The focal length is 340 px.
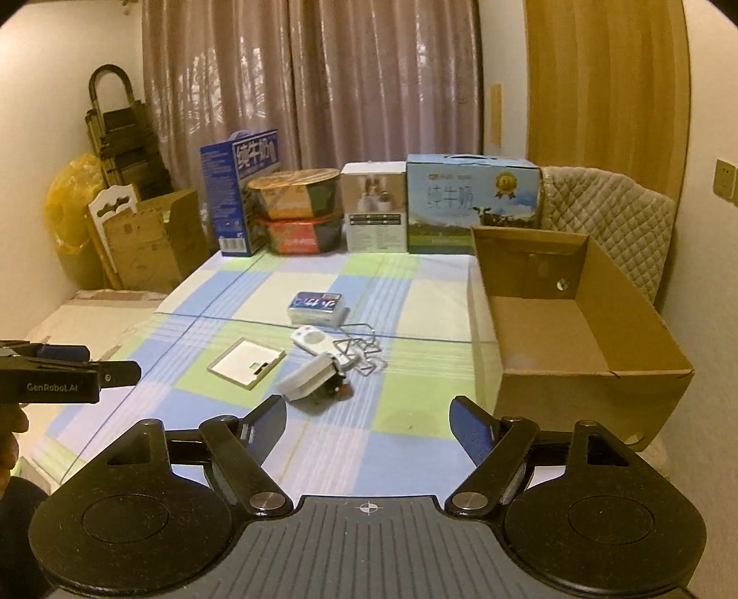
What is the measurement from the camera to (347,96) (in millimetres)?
1379

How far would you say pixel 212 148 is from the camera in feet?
2.028

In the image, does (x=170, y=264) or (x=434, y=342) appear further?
(x=170, y=264)

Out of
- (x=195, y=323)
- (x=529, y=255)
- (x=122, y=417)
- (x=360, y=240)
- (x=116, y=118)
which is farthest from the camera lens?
(x=116, y=118)

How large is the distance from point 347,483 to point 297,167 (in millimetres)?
1591

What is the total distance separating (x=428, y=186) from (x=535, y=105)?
1.167 ft

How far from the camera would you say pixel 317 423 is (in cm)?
38.2

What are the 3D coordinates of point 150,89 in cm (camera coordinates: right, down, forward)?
(-132.7, -139.1, 142.0)

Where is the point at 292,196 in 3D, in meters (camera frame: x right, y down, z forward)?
(-0.155, -0.246, 0.655)

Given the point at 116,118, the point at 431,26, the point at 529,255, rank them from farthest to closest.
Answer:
1. the point at 116,118
2. the point at 431,26
3. the point at 529,255

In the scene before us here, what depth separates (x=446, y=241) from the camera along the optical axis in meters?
0.697

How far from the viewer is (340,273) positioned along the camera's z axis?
26.64 inches

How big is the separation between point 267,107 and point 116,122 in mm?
934

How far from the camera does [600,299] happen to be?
43.9cm

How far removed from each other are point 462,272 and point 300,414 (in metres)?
0.421

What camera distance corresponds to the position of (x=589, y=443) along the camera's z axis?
7.3 cm

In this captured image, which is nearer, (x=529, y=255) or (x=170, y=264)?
(x=529, y=255)

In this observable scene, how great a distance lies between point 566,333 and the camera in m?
0.475

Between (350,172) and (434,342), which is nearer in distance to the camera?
(434,342)

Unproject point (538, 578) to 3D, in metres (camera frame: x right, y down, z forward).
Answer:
(0.025, 0.039, 0.036)

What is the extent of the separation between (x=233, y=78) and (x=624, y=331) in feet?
6.280

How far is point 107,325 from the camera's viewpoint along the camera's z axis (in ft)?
3.520

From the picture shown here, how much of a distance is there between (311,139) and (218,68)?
701 millimetres
